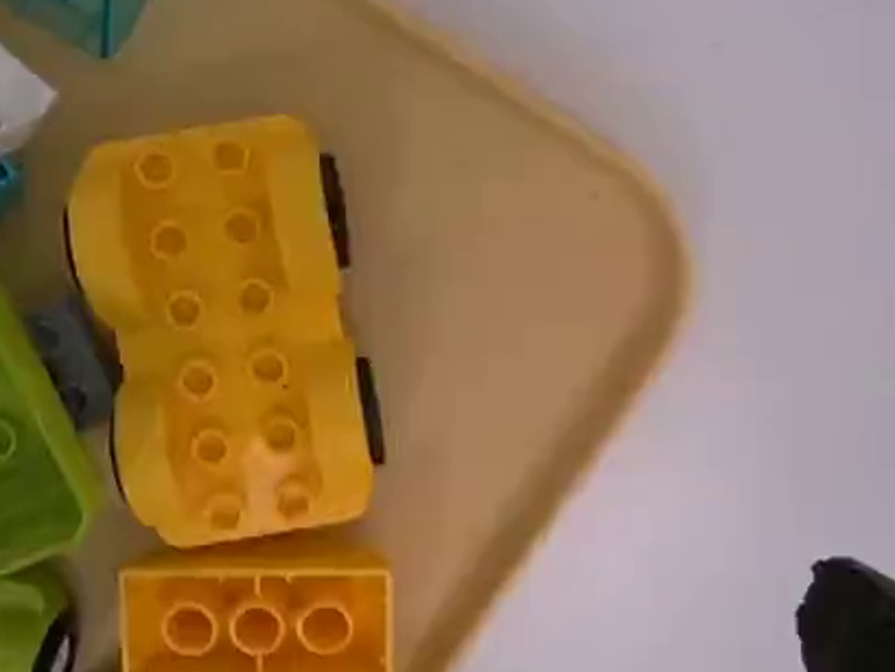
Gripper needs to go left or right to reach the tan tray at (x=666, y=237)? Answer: right
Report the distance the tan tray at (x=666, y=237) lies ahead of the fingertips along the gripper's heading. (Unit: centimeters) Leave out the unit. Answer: 13.3
